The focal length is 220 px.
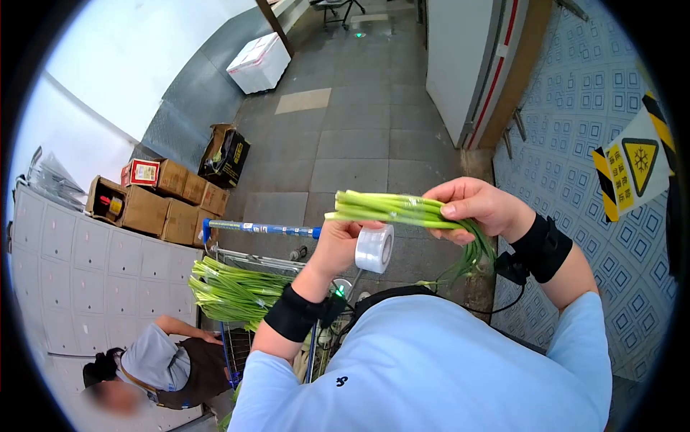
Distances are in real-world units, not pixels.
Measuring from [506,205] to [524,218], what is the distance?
4.7cm

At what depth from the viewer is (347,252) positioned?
0.32 meters

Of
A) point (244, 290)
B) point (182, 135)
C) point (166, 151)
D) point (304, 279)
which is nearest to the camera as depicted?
point (304, 279)

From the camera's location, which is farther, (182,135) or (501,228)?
(182,135)

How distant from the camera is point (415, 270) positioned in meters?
1.45

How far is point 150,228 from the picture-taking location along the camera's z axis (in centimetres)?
110.7

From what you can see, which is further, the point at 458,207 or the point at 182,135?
the point at 182,135

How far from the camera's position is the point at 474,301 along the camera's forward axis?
130.3 centimetres

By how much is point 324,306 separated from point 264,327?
0.12 m

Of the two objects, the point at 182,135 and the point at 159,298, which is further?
the point at 182,135

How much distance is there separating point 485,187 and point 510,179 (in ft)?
4.21

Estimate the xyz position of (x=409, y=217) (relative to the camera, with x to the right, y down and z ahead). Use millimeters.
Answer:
(66, -9, 230)

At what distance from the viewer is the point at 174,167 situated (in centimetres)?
126.1

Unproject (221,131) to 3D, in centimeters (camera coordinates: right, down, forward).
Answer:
(-120.7, -89.7, 175.2)

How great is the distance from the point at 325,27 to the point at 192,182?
298.9 centimetres

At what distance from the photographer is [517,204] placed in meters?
0.23

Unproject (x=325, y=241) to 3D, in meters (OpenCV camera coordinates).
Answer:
(-0.031, 0.024, 0.326)

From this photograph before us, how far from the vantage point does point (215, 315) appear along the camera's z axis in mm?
730

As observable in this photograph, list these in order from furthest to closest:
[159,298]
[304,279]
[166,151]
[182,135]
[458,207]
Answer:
[182,135]
[166,151]
[159,298]
[304,279]
[458,207]

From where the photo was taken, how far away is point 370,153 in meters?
1.72

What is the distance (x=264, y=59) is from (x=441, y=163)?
2029 mm

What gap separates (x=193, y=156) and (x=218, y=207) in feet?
1.86

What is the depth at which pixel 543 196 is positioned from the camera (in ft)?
2.41
